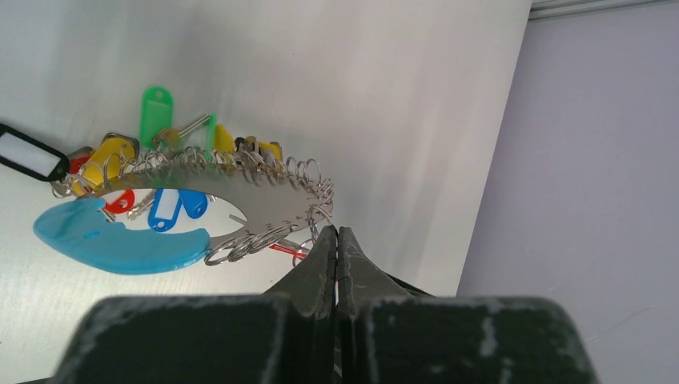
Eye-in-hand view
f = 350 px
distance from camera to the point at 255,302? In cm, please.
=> 3.4 cm.
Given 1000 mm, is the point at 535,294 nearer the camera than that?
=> Yes.
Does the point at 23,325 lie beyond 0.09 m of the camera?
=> Yes.
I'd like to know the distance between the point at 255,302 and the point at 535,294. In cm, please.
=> 80.5 cm.
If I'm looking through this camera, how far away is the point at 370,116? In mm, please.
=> 443 mm.
